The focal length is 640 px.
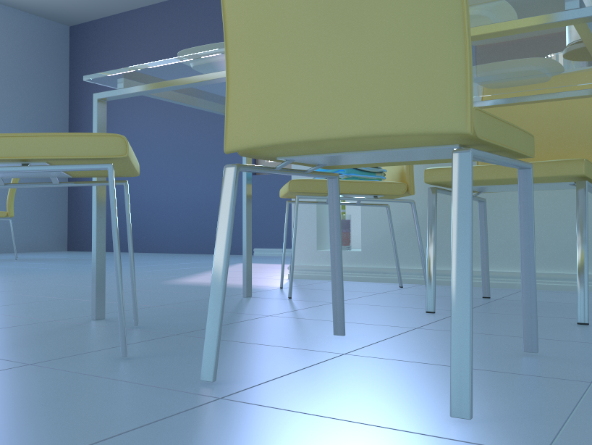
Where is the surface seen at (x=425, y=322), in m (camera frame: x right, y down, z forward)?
(0.30, 0.23, 1.52)

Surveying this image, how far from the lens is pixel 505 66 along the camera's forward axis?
1.44 metres

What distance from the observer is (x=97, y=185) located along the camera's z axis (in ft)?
4.61

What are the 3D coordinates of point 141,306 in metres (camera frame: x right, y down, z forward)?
(-0.44, 0.24, 1.82)

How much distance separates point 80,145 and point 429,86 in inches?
23.1

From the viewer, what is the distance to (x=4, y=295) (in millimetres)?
2136

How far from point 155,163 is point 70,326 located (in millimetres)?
5017

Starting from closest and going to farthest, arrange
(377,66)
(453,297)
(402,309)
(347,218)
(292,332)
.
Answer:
(453,297) < (377,66) < (292,332) < (402,309) < (347,218)

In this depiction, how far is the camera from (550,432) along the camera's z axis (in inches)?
27.6

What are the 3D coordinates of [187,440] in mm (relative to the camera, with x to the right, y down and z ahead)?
(-111, 223, 661)

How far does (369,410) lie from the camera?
2.55ft

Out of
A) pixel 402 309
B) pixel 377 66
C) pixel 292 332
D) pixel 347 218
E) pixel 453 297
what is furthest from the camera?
pixel 347 218

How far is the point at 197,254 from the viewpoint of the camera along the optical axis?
5872mm

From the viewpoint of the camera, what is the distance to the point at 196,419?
732 millimetres

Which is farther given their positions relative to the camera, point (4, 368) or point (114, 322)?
point (114, 322)

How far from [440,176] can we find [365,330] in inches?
19.7

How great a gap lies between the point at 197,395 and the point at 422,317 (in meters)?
0.88

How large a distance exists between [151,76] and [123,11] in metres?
5.58

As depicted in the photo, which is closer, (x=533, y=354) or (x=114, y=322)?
(x=533, y=354)

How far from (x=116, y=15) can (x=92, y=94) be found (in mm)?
874

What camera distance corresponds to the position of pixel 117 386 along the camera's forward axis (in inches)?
34.8

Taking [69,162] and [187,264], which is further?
[187,264]

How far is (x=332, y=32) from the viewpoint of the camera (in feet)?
2.76
